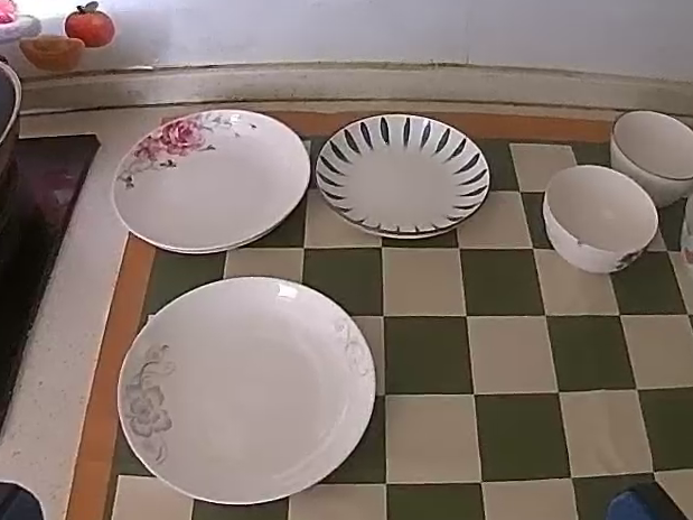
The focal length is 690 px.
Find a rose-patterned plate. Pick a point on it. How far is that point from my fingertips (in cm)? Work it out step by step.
Where the fingertips would meet: at (321, 463), depth ≈ 13.1 cm
Rose-patterned plate: at (211, 194), depth ≈ 72.8 cm
Forward = object depth - fingertip depth = 72.8 - 13.1 = 59.7 cm
Right of the fingertips ≈ -12.0 cm
Down from the fingertips ≈ -13.1 cm
Total distance = √(forward² + right² + down²) = √(59.7² + (-12.0)² + (-13.1)²) = 62.3 cm
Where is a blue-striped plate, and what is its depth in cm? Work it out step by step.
Position in the image: (404, 191)
Edges: (315, 177), (490, 177)
Size in the image = 490 - 315 = 175 px
True size ≈ 18.6 cm
Depth = focal length × true size / size in the image = 690 × 18.6 / 175 = 73.3 cm
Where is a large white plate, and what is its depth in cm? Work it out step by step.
Position in the image: (246, 388)
Edges: (116, 390), (376, 390)
Size in the image = 376 - 116 = 260 px
True size ≈ 21.6 cm
Depth = focal length × true size / size in the image = 690 × 21.6 / 260 = 57.3 cm
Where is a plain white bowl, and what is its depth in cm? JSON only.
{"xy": [656, 157], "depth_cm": 70.7}
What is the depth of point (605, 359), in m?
0.587
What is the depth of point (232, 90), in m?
0.812
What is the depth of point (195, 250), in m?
0.655
